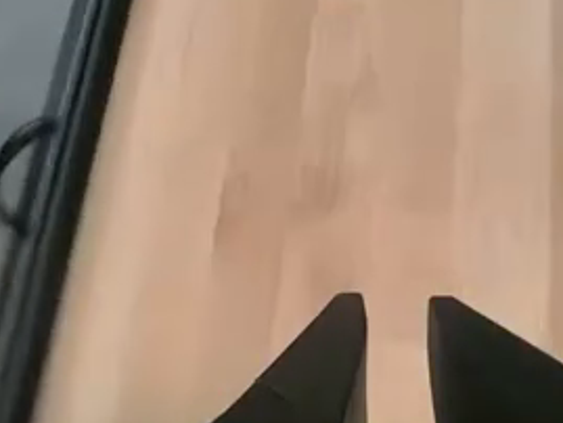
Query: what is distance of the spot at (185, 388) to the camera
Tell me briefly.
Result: Roughly 38.1 cm.
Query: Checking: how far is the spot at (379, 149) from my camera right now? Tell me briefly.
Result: Approximately 36.2 cm.
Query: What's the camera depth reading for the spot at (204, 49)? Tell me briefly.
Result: Approximately 45.4 cm.
